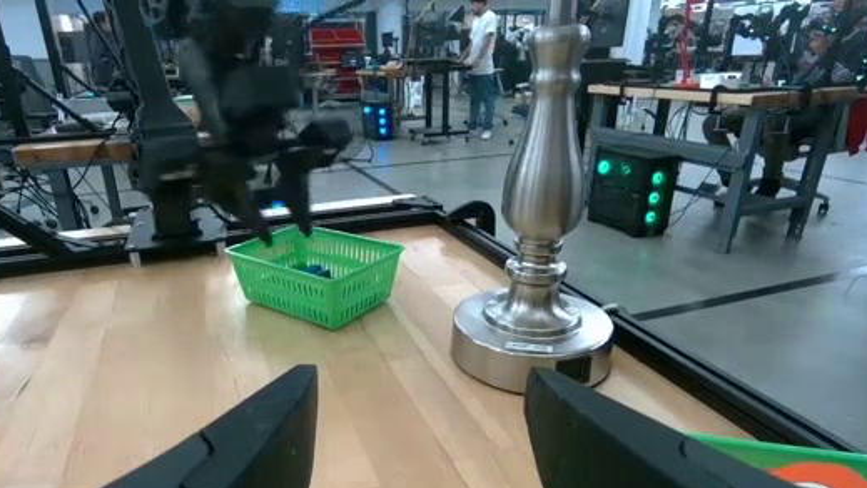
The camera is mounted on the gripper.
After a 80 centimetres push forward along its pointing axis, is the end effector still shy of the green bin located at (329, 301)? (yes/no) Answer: No
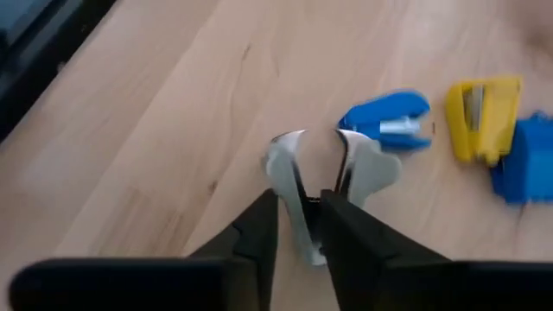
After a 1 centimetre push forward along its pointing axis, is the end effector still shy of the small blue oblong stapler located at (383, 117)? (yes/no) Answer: Yes
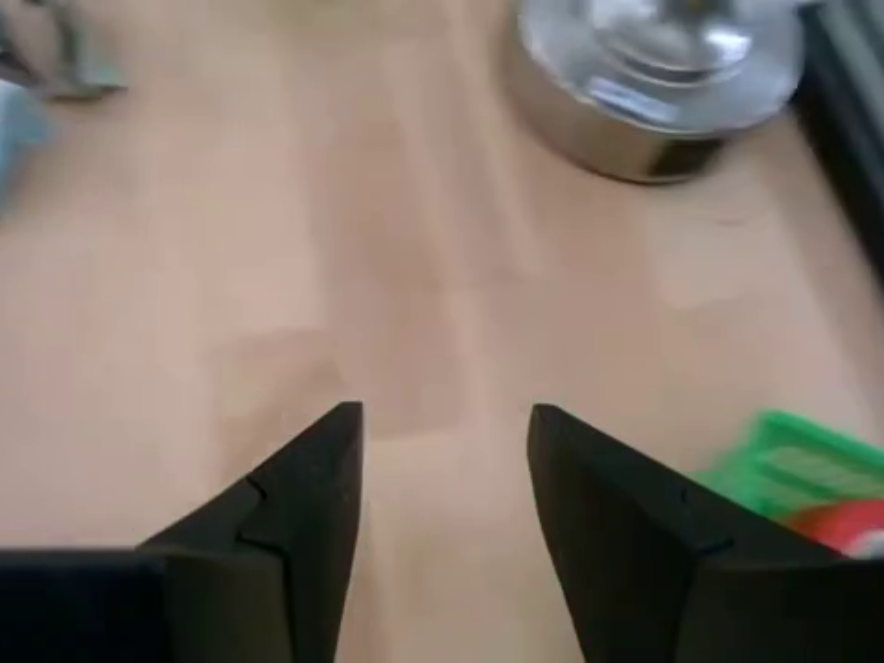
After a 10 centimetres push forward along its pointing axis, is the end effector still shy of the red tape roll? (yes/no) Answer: No
